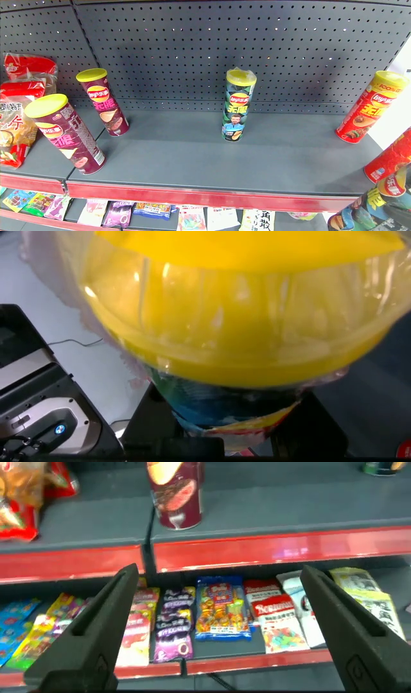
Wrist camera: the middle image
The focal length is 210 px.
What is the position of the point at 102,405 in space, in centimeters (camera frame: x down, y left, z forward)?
(34.8, 59.0, 123.4)

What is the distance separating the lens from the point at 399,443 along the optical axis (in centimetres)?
22.9

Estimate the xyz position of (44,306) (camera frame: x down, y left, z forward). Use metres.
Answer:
(-0.303, 1.212, 1.612)

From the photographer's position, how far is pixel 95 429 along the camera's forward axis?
1.258 feet

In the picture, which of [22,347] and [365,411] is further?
[22,347]

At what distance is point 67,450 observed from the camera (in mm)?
368

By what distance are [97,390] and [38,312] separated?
33.52 inches

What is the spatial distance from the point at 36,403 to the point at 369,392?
546mm

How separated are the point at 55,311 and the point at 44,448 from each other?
1546 millimetres

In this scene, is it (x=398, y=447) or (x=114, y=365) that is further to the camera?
(x=114, y=365)

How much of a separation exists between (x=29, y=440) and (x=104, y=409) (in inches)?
36.00

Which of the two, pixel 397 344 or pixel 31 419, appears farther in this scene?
pixel 31 419

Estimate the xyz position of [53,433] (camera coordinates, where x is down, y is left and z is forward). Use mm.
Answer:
(157, 269, 382)

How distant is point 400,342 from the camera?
11.83 inches

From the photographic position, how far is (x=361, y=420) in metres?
0.243

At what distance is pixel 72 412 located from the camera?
1.288ft

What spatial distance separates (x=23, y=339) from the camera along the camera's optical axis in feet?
1.586

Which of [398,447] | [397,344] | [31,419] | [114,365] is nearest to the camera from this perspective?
[398,447]

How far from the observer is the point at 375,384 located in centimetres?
26.7

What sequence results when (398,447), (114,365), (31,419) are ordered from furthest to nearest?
(114,365) > (31,419) > (398,447)

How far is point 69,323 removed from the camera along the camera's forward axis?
1527 mm

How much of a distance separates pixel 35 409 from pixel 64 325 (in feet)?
4.428

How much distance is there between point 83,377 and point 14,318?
2.992 feet
